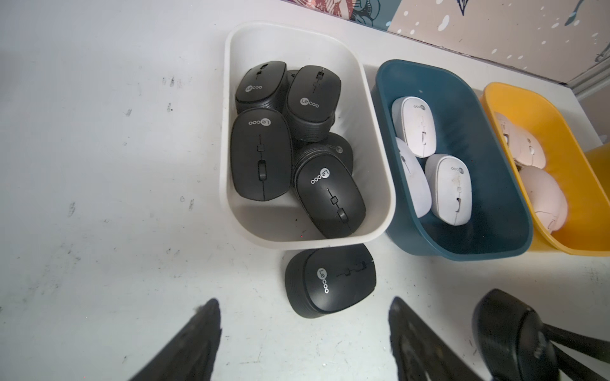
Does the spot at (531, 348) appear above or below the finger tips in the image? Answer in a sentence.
The spot at (531, 348) appears below the finger tips in the image.

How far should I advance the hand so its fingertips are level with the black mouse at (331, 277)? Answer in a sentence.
The axial distance from the jaws to the black mouse at (331, 277) is 80 millimetres.

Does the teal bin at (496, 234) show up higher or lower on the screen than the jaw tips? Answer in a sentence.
The teal bin at (496, 234) is higher in the photo.

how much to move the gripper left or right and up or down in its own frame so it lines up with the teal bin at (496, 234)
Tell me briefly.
You'd move 236 millimetres to the right and 79 millimetres down.

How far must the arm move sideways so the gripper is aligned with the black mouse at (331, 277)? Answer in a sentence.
Relative to the jaws, the side-to-side position of the black mouse at (331, 277) is 26 millimetres to the right.

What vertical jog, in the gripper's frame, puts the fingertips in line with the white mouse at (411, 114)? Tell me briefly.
It's 35 millimetres up in the gripper's frame.

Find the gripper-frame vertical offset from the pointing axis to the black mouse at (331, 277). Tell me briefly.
Move 73 millimetres down.

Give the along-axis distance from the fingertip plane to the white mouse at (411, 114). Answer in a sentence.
The approach depth from the fingertips to the white mouse at (411, 114) is about 258 millimetres.

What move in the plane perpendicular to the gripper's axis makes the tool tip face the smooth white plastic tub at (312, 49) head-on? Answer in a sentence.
In the wrist camera view, aligning the jaws with the smooth white plastic tub at (312, 49) takes a move of 12 millimetres to the right and 111 millimetres up.

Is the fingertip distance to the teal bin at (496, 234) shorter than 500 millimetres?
yes

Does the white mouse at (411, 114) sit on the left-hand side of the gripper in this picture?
no

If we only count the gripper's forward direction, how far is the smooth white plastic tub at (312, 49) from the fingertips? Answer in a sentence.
Moving straight along its axis, the tool tip reaches the level of the smooth white plastic tub at (312, 49) after 268 millimetres.

